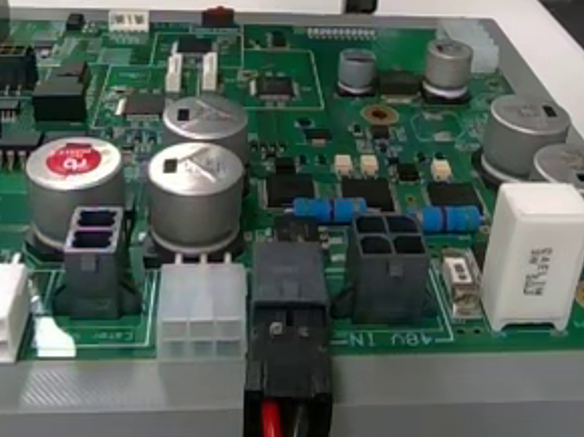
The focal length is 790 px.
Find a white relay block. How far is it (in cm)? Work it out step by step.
Pixel: (536, 248)
Endpoints: (523, 322), (551, 184)
Size in pixels = sqrt((551 - 523)**2 + (322 - 184)**2) = 141 px
Actual size ~ 2.5 cm
Distance from the camera = focal length * actual size / size in pixels = 790 * 2.5 / 141 = 14.0 cm
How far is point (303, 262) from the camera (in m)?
0.132
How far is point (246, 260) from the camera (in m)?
0.149
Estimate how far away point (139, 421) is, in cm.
12.0
